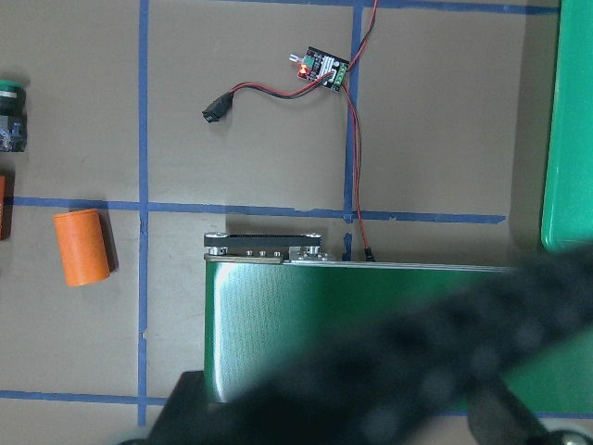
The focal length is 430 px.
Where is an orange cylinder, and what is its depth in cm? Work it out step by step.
Position in the image: (79, 234)
Opposite edges: (74, 211), (89, 282)
Apparent span = sqrt((89 - 74)^2 + (282 - 211)^2) = 73 px
Physical span: about 8.0 cm
Distance = focal length * physical span / apparent span = 430 * 8.0 / 73 = 47.1 cm
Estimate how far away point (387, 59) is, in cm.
48.9
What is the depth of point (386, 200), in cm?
50.4
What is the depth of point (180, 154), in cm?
49.9
